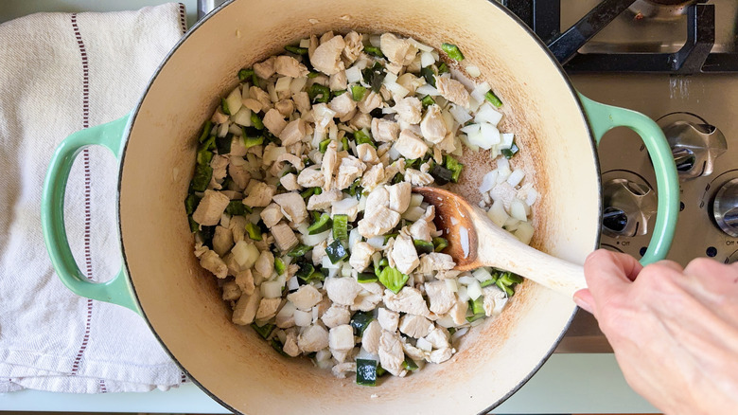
Let me know the length of the chopped chicken piece at (392, 353). Report lengths in inches. Round it. close to 1 inch
What's nearer the camera in this picture, the chopped chicken piece at (392, 353) or the mint green pot handle at (56, 215)? The mint green pot handle is nearer the lens.
Tell me the distance between the camera and the wooden spoon. Report lengths in inches. Round it. I'd estimate 17 inches.
What distance separates the mint green pot handle at (56, 215) from the wooden spoon handle at (525, 259)? Report lengths in inches. Round it. Just about 10 inches.
